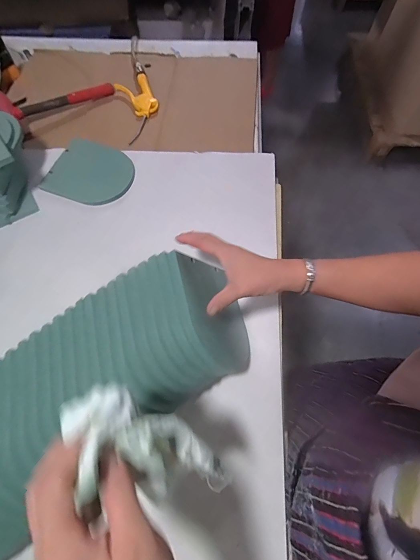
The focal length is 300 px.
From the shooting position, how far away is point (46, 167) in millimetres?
651

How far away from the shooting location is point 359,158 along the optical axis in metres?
1.872

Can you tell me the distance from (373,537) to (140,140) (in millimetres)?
759

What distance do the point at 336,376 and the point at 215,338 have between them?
0.653 ft

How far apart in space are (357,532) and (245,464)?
30.4 centimetres

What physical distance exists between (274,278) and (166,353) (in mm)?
166

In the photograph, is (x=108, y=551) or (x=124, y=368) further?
(x=124, y=368)

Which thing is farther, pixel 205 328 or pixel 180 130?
pixel 180 130

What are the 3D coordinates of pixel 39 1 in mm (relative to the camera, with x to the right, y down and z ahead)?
(-919, -1498, 1617)

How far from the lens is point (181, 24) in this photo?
1703 millimetres

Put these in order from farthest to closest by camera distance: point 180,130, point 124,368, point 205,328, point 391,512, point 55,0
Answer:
point 55,0 → point 180,130 → point 205,328 → point 124,368 → point 391,512

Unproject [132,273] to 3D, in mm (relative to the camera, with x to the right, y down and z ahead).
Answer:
(-107, -8, 411)

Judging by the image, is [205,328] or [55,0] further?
[55,0]

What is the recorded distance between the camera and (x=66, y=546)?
171mm

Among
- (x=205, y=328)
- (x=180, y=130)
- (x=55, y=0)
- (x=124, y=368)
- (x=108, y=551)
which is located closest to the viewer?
(x=108, y=551)

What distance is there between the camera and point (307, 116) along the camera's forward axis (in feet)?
6.428

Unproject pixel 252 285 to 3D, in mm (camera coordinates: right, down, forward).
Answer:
(54, 6, 384)

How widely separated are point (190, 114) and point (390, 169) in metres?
1.660

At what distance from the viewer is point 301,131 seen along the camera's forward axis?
6.422ft

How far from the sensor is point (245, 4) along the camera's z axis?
4.312 feet

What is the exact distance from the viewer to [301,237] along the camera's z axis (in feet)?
6.421

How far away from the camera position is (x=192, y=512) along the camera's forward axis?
40.1cm
